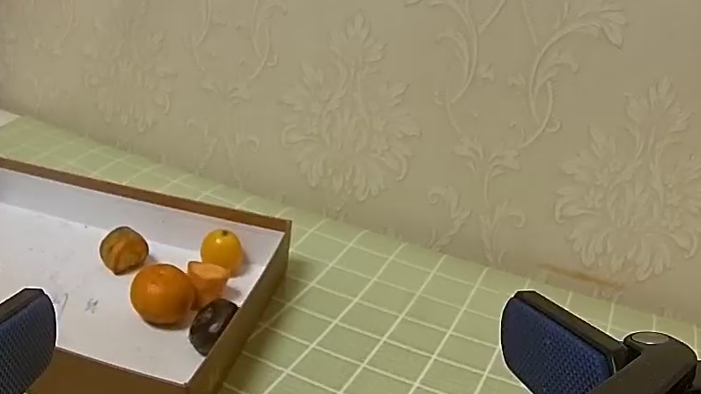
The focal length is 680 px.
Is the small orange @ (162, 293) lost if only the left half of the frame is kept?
no
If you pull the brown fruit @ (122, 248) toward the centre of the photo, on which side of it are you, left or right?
right
